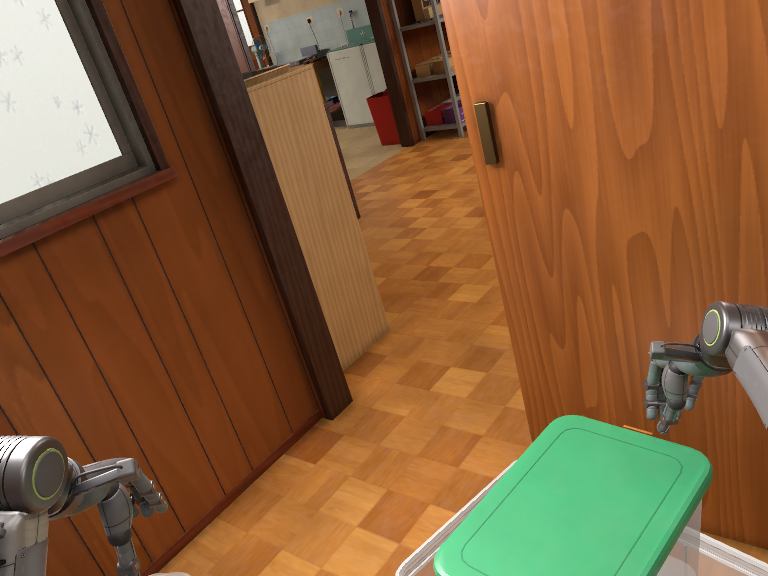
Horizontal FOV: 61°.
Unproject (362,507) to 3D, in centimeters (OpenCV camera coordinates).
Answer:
(-5.8, 59.2, 174.5)

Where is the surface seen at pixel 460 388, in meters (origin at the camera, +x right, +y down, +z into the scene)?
(0.250, 0.329, 2.117)

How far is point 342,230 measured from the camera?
2.35m

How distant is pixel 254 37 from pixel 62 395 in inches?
254.27

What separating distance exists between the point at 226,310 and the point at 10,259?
1.923 ft

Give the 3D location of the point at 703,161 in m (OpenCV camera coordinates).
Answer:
(0.510, -0.202, 1.033)

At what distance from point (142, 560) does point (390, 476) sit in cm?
68.7

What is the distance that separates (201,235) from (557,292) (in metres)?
0.97

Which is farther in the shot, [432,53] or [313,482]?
[432,53]

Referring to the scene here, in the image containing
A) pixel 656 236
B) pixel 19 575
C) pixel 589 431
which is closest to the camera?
pixel 19 575

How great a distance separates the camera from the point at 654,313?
3.989ft

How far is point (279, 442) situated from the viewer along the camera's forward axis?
2.04 meters

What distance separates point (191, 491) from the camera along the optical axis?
1.79 m

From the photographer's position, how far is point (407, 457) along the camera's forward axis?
6.166 ft

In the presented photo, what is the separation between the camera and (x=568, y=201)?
1.21 meters

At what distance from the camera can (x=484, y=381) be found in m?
2.12

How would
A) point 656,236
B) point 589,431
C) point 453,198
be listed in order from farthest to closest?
point 453,198
point 656,236
point 589,431

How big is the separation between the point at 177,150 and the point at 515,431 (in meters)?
1.21

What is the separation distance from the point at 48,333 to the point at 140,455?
406 millimetres

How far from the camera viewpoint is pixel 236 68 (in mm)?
1749

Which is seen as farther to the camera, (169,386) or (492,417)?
(492,417)

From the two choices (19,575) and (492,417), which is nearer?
(19,575)

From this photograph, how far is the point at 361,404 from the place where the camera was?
2.18 meters
